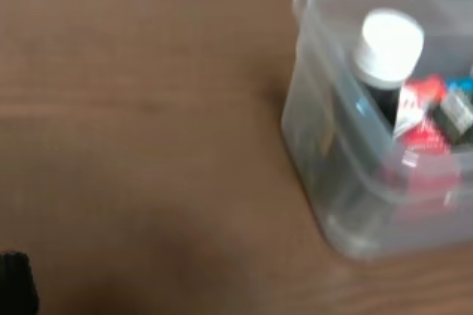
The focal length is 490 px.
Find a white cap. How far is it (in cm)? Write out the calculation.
Position in the image: (387, 54)
Opposite edges: (376, 87), (400, 13)
Span in pixels = sqrt((400 - 376)^2 + (87 - 13)^2) = 78 px
True span ≈ 3.8 cm
Depth = focal length * true span / span in pixels = 490 * 3.8 / 78 = 23.9 cm
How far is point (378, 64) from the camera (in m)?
0.220
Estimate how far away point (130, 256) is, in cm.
24.5
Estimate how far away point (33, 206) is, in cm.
25.5
